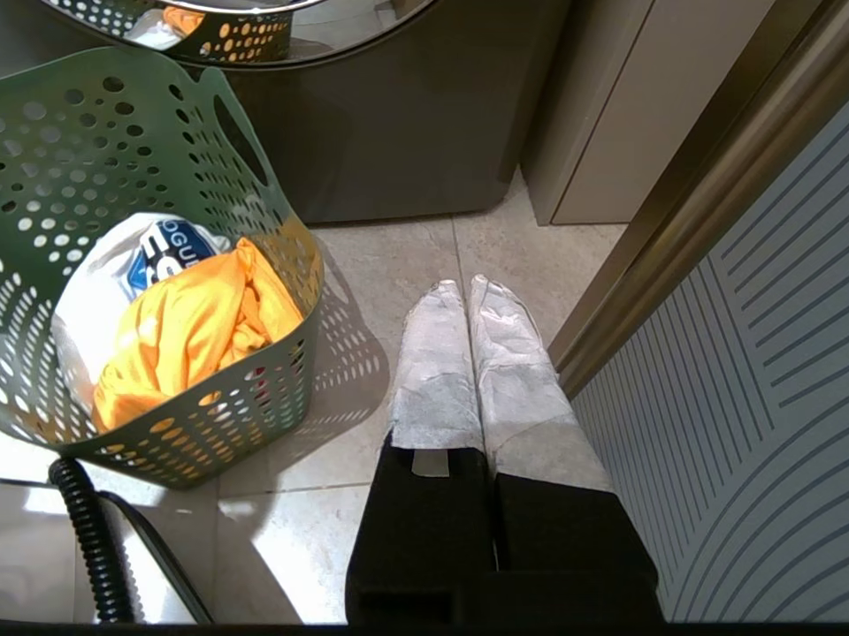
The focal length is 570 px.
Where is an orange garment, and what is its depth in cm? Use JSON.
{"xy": [186, 327], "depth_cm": 59.3}
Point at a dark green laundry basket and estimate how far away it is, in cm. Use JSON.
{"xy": [8, 177], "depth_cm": 58.7}
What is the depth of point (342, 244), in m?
0.847
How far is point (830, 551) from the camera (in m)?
0.259
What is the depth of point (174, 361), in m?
0.593
